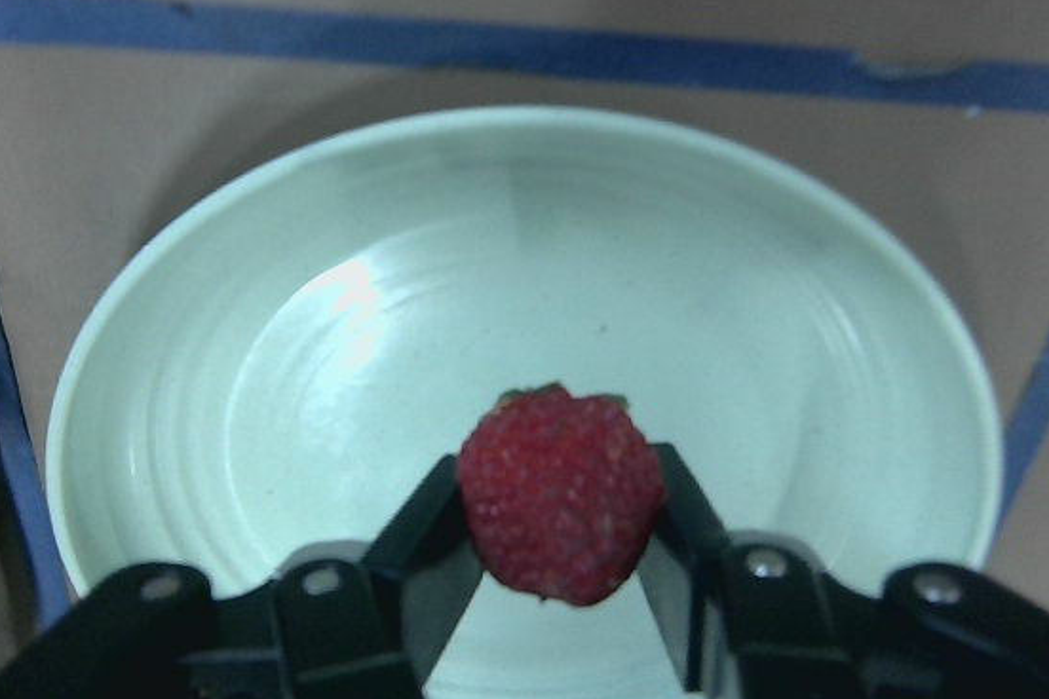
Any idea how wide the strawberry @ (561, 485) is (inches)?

Approx. 1.1 inches.

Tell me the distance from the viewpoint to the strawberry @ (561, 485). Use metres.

Approx. 0.120 metres.

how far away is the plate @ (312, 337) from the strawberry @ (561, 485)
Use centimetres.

Approx. 8.1 centimetres.

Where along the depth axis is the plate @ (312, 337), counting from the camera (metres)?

Approx. 0.184 metres.

